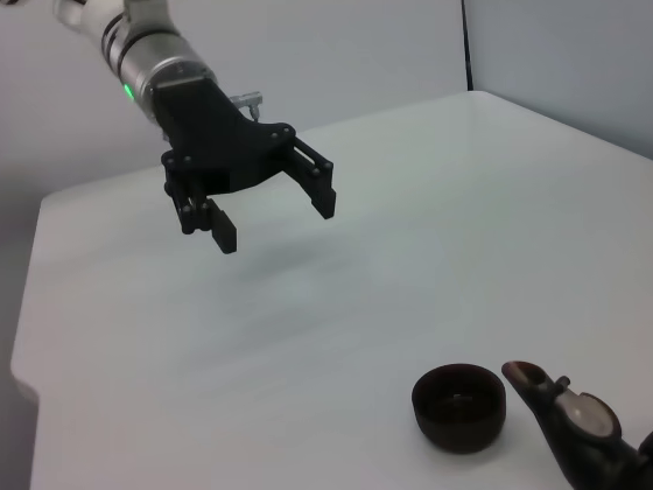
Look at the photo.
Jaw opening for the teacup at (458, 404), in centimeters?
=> About 4.9 centimeters across.
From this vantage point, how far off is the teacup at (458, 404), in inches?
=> 15.7 inches or so.
